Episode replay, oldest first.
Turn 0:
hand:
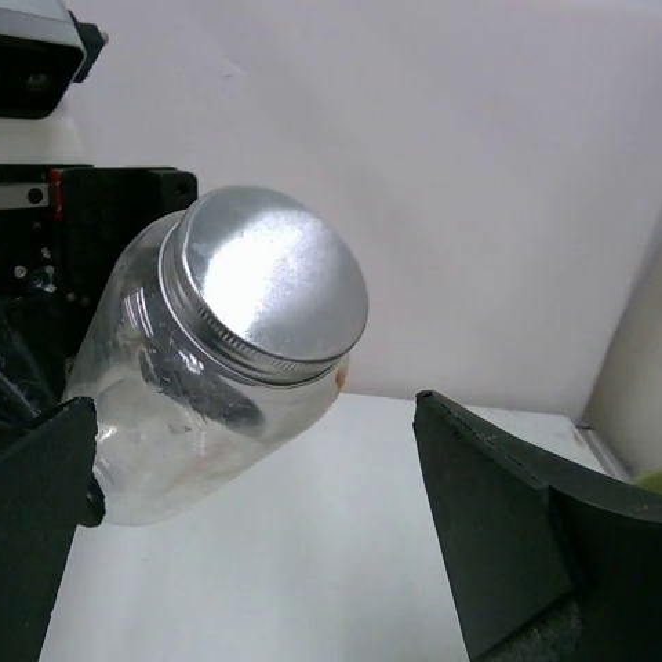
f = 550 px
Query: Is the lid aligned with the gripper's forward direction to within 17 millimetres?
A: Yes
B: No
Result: B
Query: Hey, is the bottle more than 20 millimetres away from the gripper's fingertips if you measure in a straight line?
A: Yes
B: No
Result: A
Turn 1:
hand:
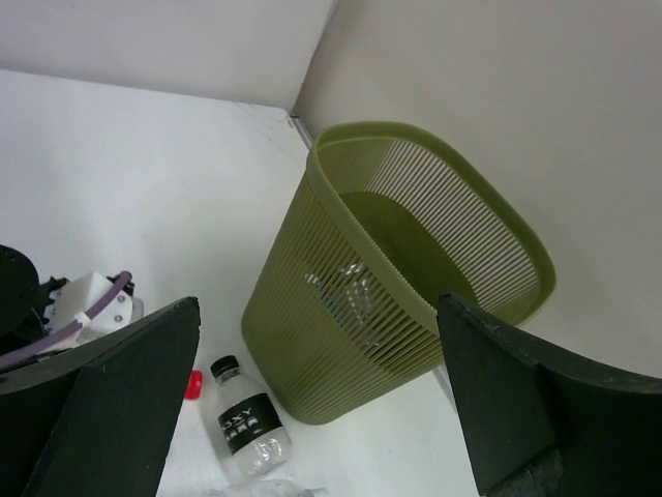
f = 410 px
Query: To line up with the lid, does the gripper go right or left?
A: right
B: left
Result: B
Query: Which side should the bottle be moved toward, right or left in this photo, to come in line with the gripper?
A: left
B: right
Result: B
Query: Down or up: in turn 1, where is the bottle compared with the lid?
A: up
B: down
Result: B
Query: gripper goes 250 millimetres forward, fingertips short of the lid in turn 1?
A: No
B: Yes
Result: A
